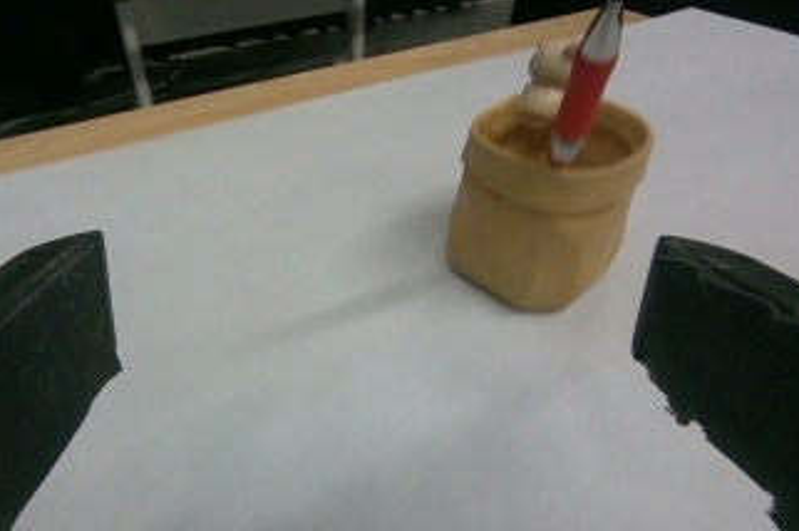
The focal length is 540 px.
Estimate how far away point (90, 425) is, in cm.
21.4
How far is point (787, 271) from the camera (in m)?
0.270
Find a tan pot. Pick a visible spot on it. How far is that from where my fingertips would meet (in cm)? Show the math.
Where the fingertips would meet: pixel (368, 270), depth ≈ 11.4 cm
Tan pot: pixel (539, 214), depth ≈ 21.2 cm
Forward = object depth - fingertip depth = 21.2 - 11.4 = 9.8 cm
Right of the fingertips ≈ 7.6 cm
Down from the fingertips ≈ -1.5 cm
Total distance = √(forward² + right² + down²) = √(9.8² + 7.6² + (-1.5)²) = 12.5 cm
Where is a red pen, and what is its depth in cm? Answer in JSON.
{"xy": [599, 50], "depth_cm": 15.7}
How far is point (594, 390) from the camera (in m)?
0.219
